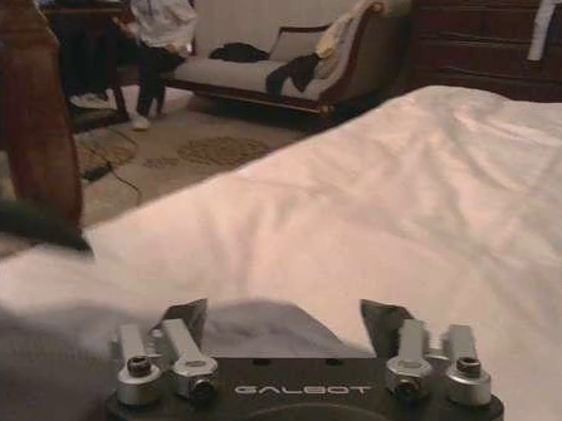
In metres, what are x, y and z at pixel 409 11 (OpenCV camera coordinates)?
(0.731, -1.138, 2.811)

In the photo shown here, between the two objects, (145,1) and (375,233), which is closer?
(375,233)

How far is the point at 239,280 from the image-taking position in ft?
1.641

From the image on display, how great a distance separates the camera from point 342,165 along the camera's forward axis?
0.800 metres

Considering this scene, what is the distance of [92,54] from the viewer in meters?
3.209

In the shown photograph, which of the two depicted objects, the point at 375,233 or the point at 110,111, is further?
the point at 110,111

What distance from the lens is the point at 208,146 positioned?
3.006 metres

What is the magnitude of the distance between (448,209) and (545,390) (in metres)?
0.311

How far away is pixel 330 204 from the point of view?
0.641m

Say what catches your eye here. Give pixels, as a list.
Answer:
- clothes [5,401]

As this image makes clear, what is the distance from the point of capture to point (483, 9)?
101.63 inches

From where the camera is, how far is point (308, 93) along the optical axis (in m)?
3.004

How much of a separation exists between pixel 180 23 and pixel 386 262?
3340mm

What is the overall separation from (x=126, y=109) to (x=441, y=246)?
11.521ft

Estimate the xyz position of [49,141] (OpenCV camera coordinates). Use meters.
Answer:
(-0.325, -0.097, 0.675)

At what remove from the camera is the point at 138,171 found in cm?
256.9

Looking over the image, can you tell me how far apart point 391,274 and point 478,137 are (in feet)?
2.074

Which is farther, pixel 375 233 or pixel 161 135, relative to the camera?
pixel 161 135
